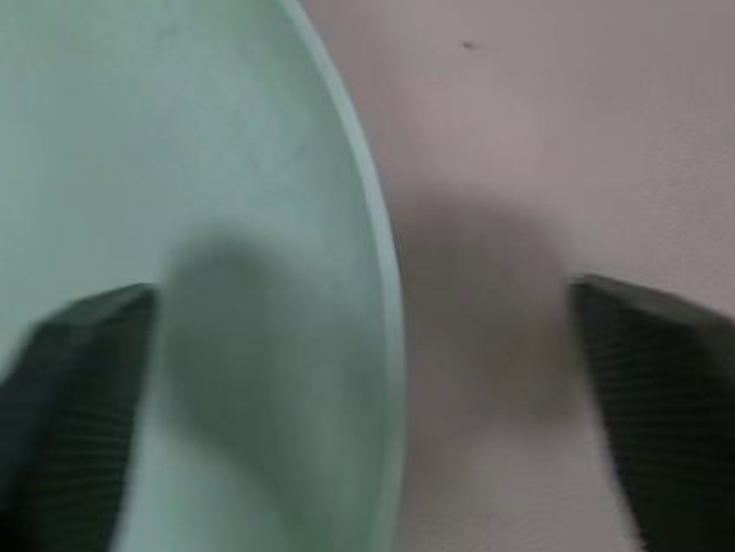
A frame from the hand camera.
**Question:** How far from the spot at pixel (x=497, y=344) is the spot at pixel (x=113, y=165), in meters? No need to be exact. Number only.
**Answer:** 0.07

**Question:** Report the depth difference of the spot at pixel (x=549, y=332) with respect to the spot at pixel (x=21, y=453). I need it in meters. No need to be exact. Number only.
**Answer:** 0.05

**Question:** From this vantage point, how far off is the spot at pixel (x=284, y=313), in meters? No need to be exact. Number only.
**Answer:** 0.10

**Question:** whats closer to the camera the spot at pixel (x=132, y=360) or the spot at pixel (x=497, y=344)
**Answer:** spot at pixel (x=132, y=360)

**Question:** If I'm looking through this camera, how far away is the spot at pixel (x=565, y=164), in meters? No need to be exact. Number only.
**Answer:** 0.11

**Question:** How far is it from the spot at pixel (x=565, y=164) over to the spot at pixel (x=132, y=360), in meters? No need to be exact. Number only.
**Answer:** 0.07

